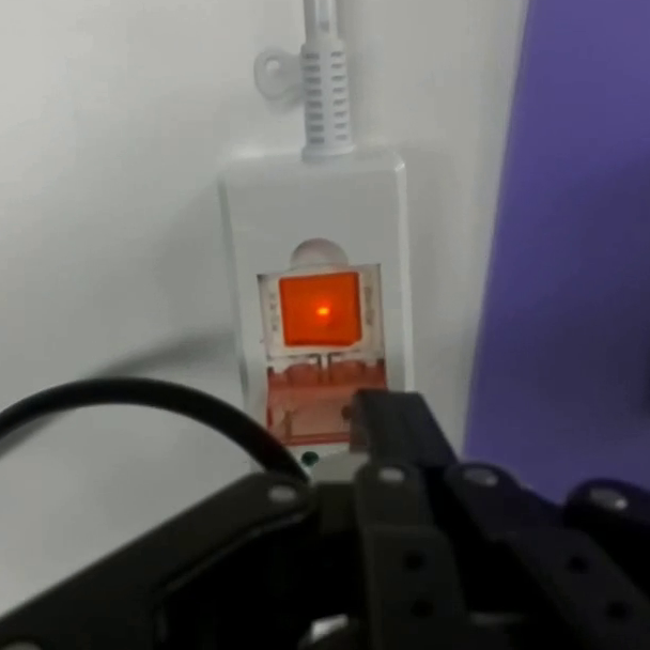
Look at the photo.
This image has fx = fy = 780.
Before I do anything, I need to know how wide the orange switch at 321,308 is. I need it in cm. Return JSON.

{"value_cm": 2.2}

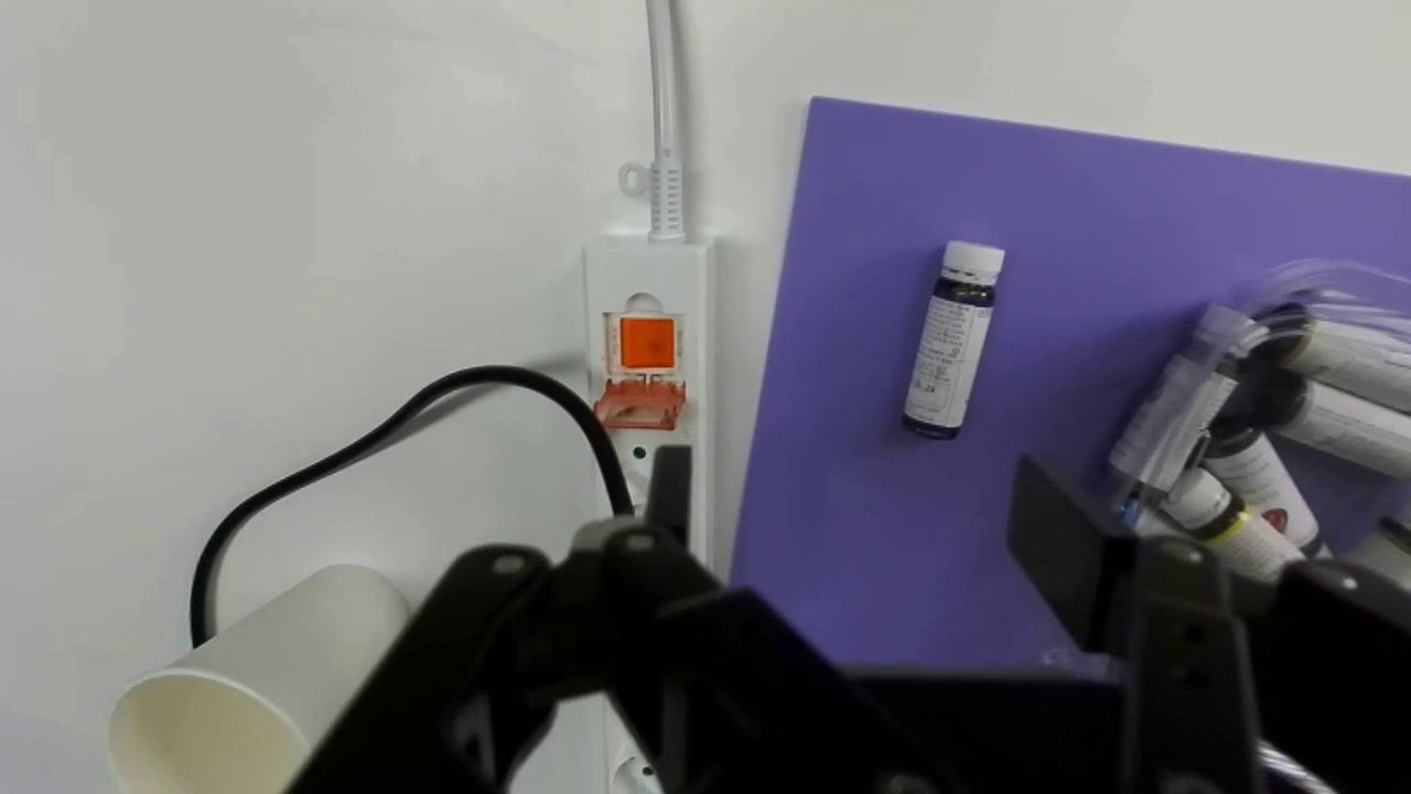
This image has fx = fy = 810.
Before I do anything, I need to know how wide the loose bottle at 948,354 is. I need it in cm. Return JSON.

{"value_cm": 2.4}

